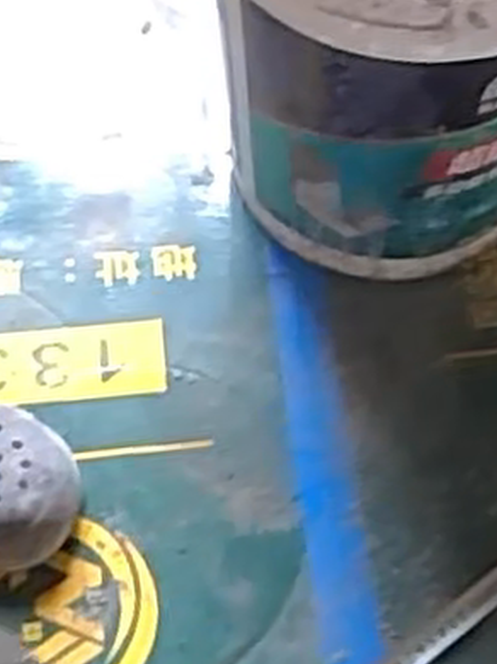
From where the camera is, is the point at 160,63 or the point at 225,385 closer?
the point at 225,385

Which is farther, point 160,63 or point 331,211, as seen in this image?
point 160,63

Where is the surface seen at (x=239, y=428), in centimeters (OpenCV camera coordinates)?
(-0.7, 7.4, 92.5)

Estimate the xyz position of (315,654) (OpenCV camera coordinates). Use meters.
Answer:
(0.047, 0.224, 0.830)

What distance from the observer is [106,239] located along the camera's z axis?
3.359ft

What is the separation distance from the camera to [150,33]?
1.16m

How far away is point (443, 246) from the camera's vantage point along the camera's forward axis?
955 millimetres

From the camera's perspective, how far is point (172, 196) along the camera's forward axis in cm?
106.0

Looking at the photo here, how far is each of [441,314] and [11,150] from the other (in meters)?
0.41

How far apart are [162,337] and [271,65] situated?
0.24m

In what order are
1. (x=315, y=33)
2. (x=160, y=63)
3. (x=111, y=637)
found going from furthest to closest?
(x=160, y=63), (x=111, y=637), (x=315, y=33)

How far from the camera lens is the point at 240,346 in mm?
969

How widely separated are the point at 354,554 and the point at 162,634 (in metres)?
0.15

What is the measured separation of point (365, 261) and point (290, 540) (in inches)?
9.51

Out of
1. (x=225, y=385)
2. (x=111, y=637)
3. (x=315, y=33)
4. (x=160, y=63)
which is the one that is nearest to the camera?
(x=315, y=33)

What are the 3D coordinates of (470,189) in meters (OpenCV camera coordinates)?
(0.171, -0.109, 0.902)

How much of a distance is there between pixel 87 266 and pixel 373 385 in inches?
10.28

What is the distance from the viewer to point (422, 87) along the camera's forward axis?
30.82 inches

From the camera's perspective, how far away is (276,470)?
2.957 feet

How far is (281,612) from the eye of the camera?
84.4 centimetres

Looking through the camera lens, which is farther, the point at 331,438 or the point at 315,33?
the point at 331,438

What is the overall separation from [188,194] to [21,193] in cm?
14.3

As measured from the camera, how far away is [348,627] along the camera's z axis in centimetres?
84.3
